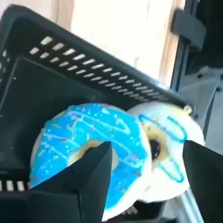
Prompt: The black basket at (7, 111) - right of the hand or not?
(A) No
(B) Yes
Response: (A)

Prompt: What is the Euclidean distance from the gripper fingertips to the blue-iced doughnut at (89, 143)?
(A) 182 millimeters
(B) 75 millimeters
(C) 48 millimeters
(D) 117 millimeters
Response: (C)

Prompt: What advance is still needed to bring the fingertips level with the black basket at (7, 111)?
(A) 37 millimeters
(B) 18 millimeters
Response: (A)

